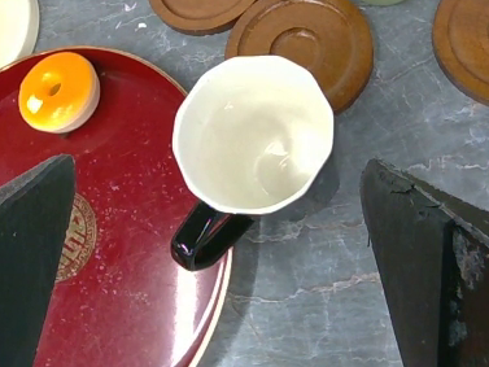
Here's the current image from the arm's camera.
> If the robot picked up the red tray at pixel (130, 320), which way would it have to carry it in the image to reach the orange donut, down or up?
up
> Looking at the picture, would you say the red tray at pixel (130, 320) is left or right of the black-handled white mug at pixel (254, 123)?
left
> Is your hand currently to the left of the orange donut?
no
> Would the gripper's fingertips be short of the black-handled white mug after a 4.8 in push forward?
no
